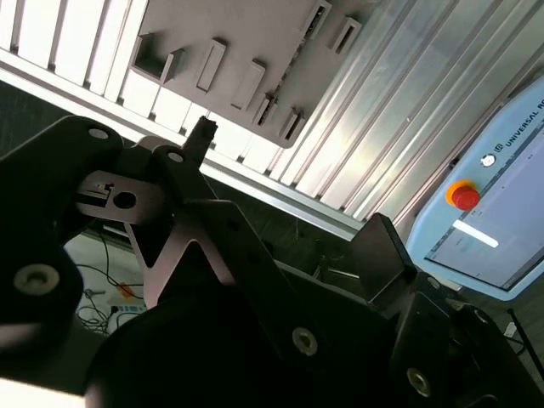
[request] Estimate how far the spot at pixel (x=204, y=12) lies from the spot at pixel (x=338, y=327) in the physical scene.
[reply] It comes to 36.0 cm.
[request] Estimate how far the spot at pixel (x=136, y=87) lies from the spot at pixel (x=135, y=117) in the physical scene.
[reply] It comes to 3.6 cm.
[request] Estimate how far the spot at pixel (x=303, y=176) lies from the spot at pixel (x=299, y=318) in the physical scene.
[reply] It comes to 38.7 cm.
[request] Is the spot at pixel (x=204, y=12) at a shallower depth than the spot at pixel (x=299, y=318)?
[reply] no
